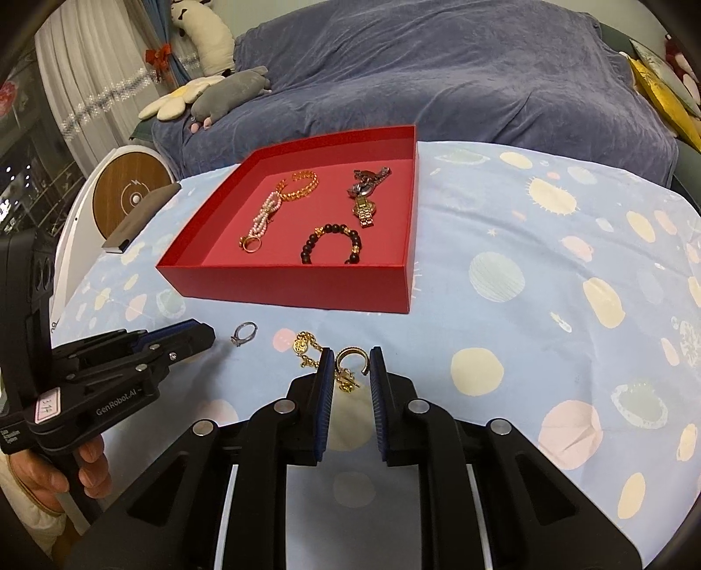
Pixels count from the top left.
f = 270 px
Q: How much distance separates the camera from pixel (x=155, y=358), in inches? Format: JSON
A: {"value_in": 4.6}
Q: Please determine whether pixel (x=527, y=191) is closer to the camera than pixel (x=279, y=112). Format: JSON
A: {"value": true}
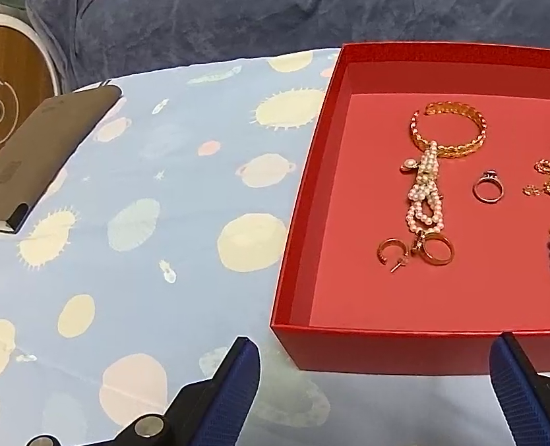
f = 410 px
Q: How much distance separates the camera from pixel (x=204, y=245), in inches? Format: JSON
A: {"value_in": 10.4}
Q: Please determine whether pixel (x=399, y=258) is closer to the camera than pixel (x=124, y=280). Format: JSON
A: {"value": true}
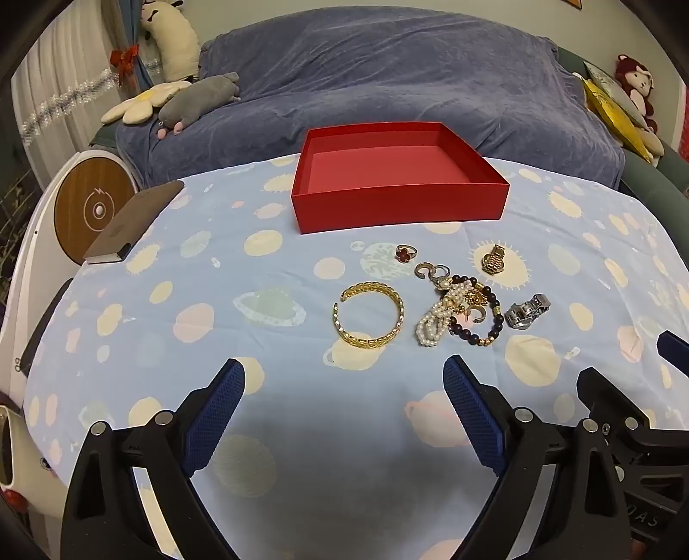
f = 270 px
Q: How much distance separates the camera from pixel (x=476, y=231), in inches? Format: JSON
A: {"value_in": 10.6}
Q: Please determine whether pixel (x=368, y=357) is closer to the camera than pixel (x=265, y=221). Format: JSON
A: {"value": true}
